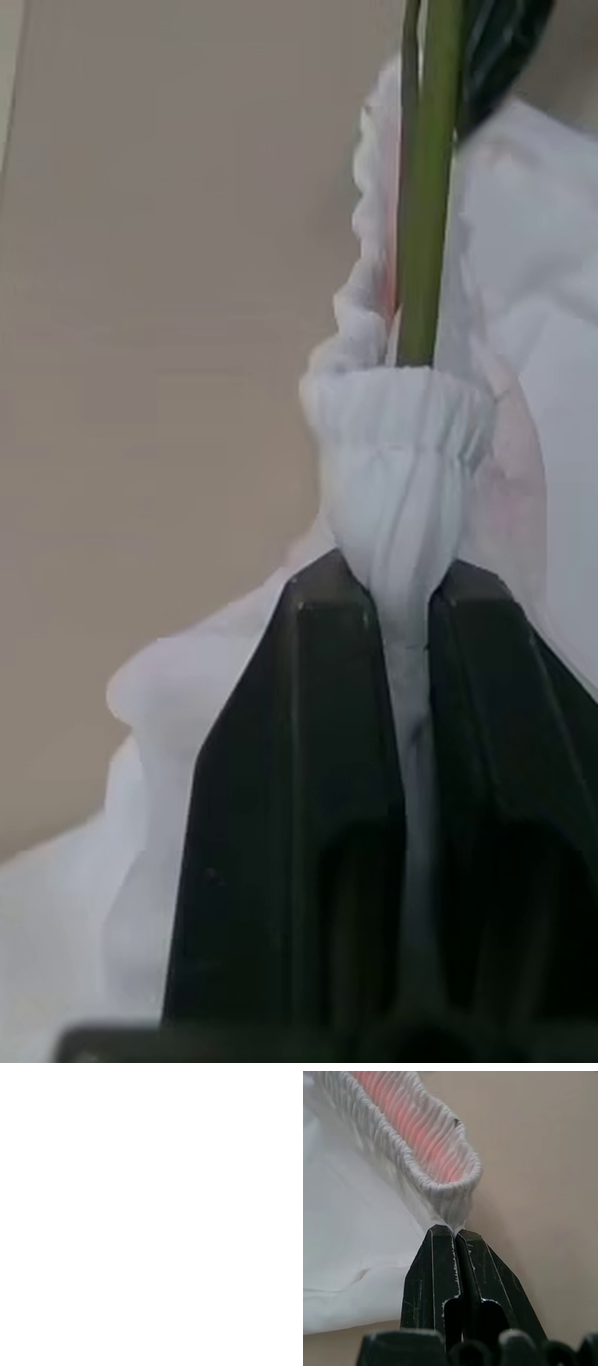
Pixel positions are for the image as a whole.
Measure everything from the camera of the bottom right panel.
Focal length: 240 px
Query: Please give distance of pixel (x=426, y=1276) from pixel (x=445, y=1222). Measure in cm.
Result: 2.6 cm.
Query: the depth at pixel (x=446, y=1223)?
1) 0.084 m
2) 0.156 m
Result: 1)
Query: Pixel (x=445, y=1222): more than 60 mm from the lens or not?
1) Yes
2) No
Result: 1)
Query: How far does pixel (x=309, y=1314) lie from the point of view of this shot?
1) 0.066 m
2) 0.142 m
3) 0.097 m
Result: 2)
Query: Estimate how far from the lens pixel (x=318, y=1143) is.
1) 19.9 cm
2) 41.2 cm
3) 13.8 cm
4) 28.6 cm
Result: 1)
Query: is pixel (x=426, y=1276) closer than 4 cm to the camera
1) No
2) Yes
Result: 1)
